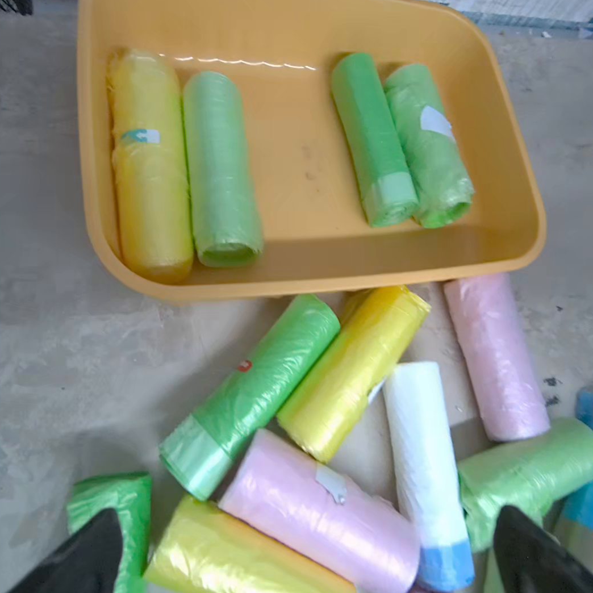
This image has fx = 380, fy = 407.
Is the yellow roll at (216,560) or the green roll at (228,232) the nearer one? Format: JSON
=> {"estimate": "yellow roll"}
I'd like the real length of the green roll at (228,232), please. In millimetres, please. Format: JSON
=> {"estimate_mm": 139}
the green roll at (228,232) broader than 20 mm
Format: JSON
=> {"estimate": true}
